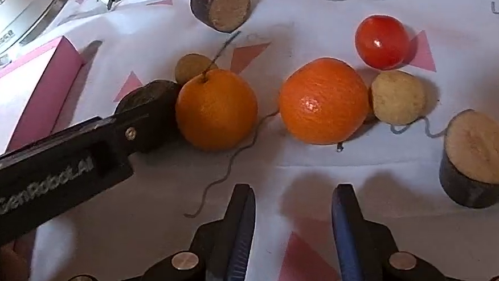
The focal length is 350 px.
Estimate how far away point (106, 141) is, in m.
0.097
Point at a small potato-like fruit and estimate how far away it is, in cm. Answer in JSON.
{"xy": [397, 97], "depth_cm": 14.3}
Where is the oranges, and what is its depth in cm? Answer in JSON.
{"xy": [215, 108], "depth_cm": 15.5}
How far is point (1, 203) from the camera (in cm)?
6.4
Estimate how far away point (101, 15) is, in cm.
28.2
